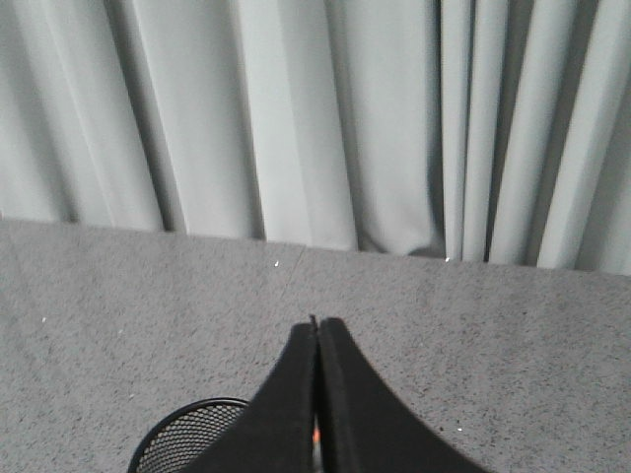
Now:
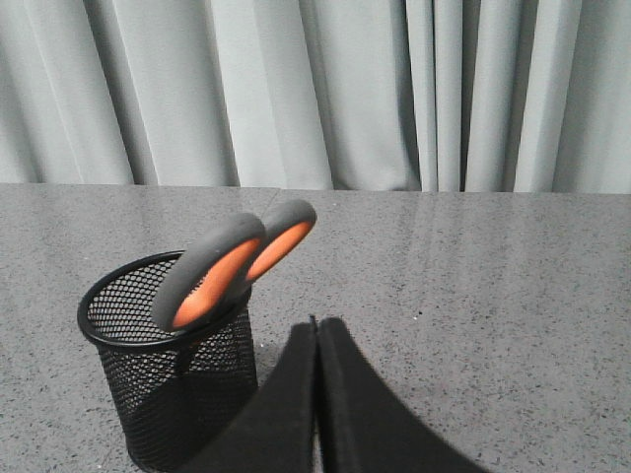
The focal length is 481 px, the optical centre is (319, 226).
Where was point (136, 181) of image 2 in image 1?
[166, 228]
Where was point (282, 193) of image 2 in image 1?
[307, 253]
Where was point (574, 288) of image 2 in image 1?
[593, 405]
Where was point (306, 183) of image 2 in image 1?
[331, 242]
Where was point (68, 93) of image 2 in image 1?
[103, 144]
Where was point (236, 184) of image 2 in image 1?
[262, 237]
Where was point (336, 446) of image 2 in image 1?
on the gripper
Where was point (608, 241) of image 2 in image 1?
[630, 344]
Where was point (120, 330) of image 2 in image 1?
out of view
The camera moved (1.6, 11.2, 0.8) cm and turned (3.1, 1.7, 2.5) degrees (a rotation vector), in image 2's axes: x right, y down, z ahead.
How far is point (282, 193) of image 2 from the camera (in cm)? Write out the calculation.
In image 1: (307, 253)
Lens distortion: small
Corrected for the turn = (307, 253) rotated by (-3.1, -1.7, -2.5) degrees = (294, 280)
Parallax in y = 280 - 193 = 87 px
Pixels from centre = 280 - 226 = 54 px
Depth = (focal length * move down - pixels from centre * move ahead) / parallax = (481 * 11.2 - 54 * 0.8) / 87 = (5387.2 - 43.2) / 87 = 5344 / 87 = 61.4 cm
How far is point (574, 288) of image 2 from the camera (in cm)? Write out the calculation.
In image 1: (593, 405)
Lens distortion: small
Corrected for the turn = (593, 405) rotated by (-3.1, -1.7, -2.5) degrees = (588, 420)
Parallax in y = 420 - 288 = 132 px
Pixels from centre = 420 - 226 = 194 px
Depth = (focal length * move down - pixels from centre * move ahead) / parallax = (481 * 11.2 - 194 * 0.8) / 132 = (5387.2 - 155.2) / 132 = 5232 / 132 = 39.6 cm
